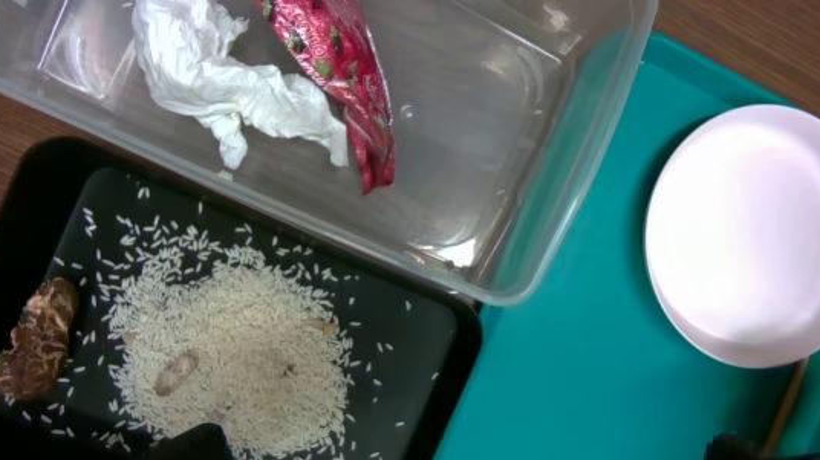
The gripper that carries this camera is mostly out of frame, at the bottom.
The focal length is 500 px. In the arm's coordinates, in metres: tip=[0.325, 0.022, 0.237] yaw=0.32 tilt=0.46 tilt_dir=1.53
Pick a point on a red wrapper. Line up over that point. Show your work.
Red wrapper: pixel (320, 25)
Where the gripper would land: (407, 315)
Offset right in the image ≈ -0.052 m
Offset up in the image ≈ 0.171 m
Image right, in the arm's axes = (cos(yaw), sin(yaw)) = (cos(0.32), sin(0.32)) = (0.949, 0.315)
Image up, in the arm's axes = (-sin(yaw), cos(yaw)) = (-0.315, 0.949)
Move = offset right × image right + offset up × image up = -0.052 × (0.949, 0.315) + 0.171 × (-0.315, 0.949) = (-0.103, 0.146) m
New position = tip + move = (0.325, 0.022) + (-0.103, 0.146) = (0.222, 0.168) m
Length of the move = √((-0.103)² + 0.146²) = 0.179 m
Lined up to begin with (within 0.02 m)? 0.179 ≥ 0.02, so no
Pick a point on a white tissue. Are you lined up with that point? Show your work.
White tissue: pixel (218, 90)
Where the gripper would land: (407, 315)
Offset right in the image ≈ -0.106 m
Offset up in the image ≈ 0.130 m
Image right, in the arm's axes = (cos(yaw), sin(yaw)) = (cos(0.32), sin(0.32)) = (0.949, 0.315)
Image up, in the arm's axes = (-sin(yaw), cos(yaw)) = (-0.315, 0.949)
Move = offset right × image right + offset up × image up = -0.106 × (0.949, 0.315) + 0.130 × (-0.315, 0.949) = (-0.142, 0.090) m
New position = tip + move = (0.325, 0.022) + (-0.142, 0.090) = (0.183, 0.112) m
Length of the move = √((-0.142)² + 0.090²) = 0.168 m
Lined up (within 0.02 m)? 0.168 ≥ 0.02, so no
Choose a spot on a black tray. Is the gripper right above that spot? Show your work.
Black tray: pixel (72, 178)
Where the gripper would land: (407, 315)
Offset right in the image ≈ -0.198 m
Offset up in the image ≈ 0.085 m
Image right, in the arm's axes = (cos(yaw), sin(yaw)) = (cos(0.32), sin(0.32)) = (0.949, 0.315)
Image up, in the arm's axes = (-sin(yaw), cos(yaw)) = (-0.315, 0.949)
Move = offset right × image right + offset up × image up = -0.198 × (0.949, 0.315) + 0.085 × (-0.315, 0.949) = (-0.215, 0.018) m
New position = tip + move = (0.325, 0.022) + (-0.215, 0.018) = (0.110, 0.040) m
Length of the move = √((-0.215)² + 0.018²) = 0.216 m
Lined up (within 0.02 m)? 0.216 ≥ 0.02, so no
